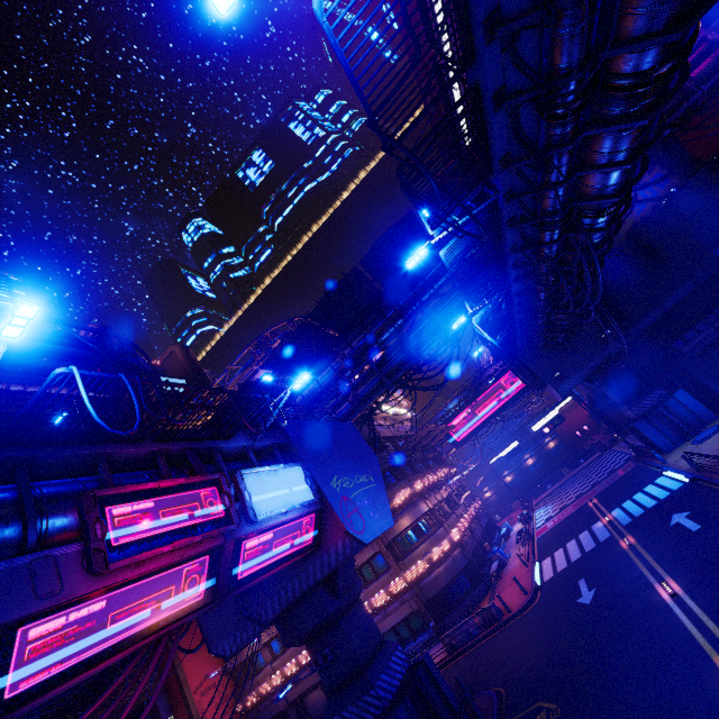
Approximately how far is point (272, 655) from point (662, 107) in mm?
41675

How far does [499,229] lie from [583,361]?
20934 millimetres

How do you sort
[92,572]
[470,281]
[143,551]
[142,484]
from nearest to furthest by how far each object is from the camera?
[92,572] < [143,551] < [142,484] < [470,281]

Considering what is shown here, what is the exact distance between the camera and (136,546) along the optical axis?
7.41m

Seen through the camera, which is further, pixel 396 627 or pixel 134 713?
pixel 134 713

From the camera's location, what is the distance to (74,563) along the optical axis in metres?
6.67

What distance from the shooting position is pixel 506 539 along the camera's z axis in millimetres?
38094

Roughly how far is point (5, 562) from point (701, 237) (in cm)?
3948

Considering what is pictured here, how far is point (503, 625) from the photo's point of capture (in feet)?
67.2

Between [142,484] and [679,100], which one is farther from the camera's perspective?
[679,100]

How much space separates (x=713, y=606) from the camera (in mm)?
10992

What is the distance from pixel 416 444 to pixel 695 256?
27.7 metres

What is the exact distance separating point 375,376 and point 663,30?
19.2 m

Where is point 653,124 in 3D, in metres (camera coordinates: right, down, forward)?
(7.07, -5.67, 8.66)

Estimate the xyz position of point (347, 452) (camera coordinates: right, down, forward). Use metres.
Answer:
(-0.60, 4.75, 18.44)

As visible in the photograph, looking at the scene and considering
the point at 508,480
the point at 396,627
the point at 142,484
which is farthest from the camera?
the point at 508,480

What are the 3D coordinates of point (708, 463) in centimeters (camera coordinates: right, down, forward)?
(1894, 564, 1952)

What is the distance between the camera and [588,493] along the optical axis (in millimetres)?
32281

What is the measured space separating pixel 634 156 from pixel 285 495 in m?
14.0

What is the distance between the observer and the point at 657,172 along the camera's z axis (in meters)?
30.7

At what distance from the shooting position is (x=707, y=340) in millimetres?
25641

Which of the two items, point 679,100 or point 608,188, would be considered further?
point 679,100

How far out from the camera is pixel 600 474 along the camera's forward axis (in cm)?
3512
